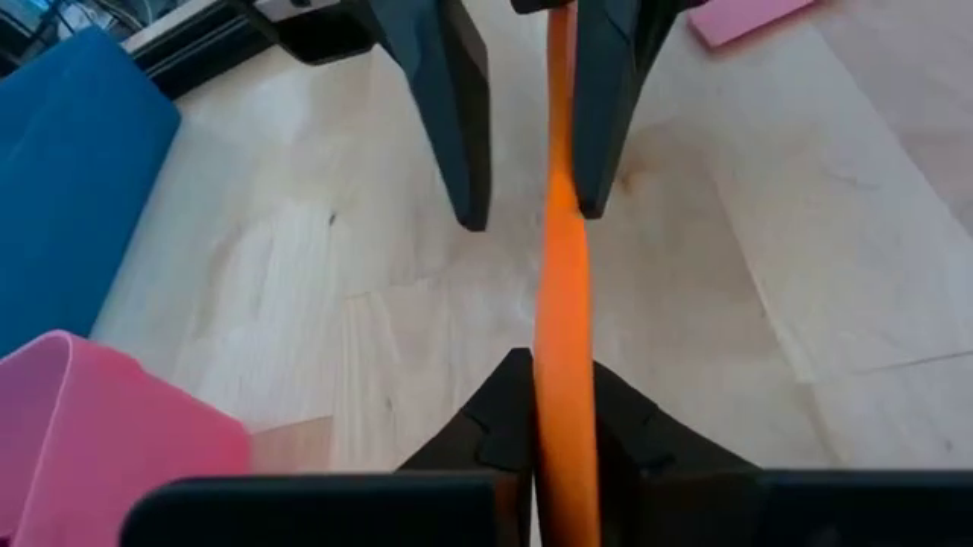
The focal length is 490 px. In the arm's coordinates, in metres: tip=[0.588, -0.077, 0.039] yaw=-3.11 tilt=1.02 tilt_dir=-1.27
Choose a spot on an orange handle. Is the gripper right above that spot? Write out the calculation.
Orange handle: pixel (560, 411)
Going straight down, the gripper lands at: (577, 415)
Offset right in the picture ≈ 0.012 m, after correcting for the viewing angle (in raw pixels, the point is left of the landing spot)
Offset up in the picture ≈ -0.021 m
Picture right, in the arm's axes = (cos(yaw), sin(yaw)) = (cos(-3.11), sin(-3.11)) = (-1.000, -0.032)
Picture up, in the arm's axes = (-sin(yaw), cos(yaw)) = (0.032, -1.000)
Move = offset right * picture right + offset up * picture up = 0.012 * (-1.000, -0.032) + (-0.021) * (0.032, -1.000) = (-0.013, 0.021) m
Goal = tip + move = (0.588, -0.077) + (-0.013, 0.021) = (0.575, -0.056) m
Length of the move = sqrt((-0.013)^2 + 0.021^2) = 0.025 m
Lined up (within 0.02 m)? 0.025 >= 0.02, so no
